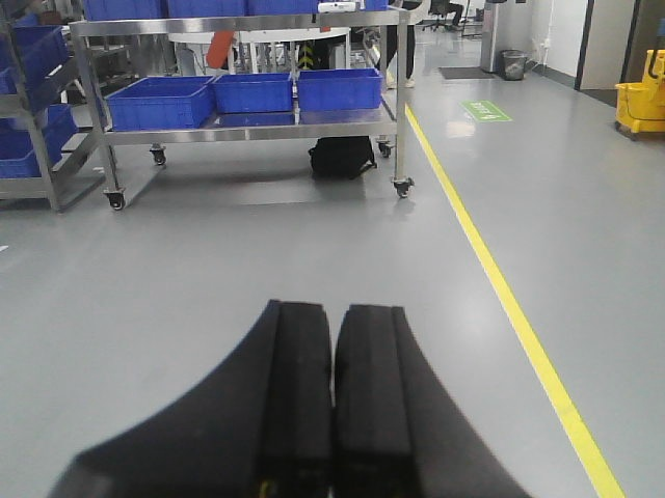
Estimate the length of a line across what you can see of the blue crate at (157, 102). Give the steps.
Physical span: about 51.4 cm
Edges: (109, 104), (213, 101)
Span in pixels = sqrt((213 - 109)^2 + (104 - 101)^2) = 104 px
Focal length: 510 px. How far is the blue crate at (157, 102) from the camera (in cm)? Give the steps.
Distance = focal length * physical span / span in pixels = 510 * 51.4 / 104 = 252.1 cm
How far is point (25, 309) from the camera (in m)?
1.786
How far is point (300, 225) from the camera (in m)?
2.319
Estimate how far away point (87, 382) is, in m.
1.451
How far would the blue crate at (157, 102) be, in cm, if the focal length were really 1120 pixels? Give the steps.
Distance = focal length * physical span / span in pixels = 1120 * 51.4 / 104 = 553.5 cm
